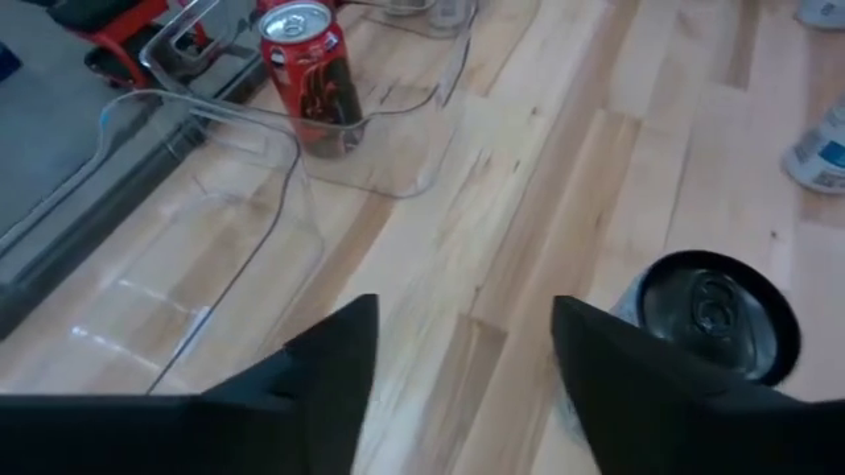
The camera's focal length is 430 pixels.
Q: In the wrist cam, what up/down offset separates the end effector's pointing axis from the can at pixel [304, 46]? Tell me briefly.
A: You need 84mm up.
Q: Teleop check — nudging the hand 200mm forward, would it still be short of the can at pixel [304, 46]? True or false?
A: true
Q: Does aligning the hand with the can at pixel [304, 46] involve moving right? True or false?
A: false
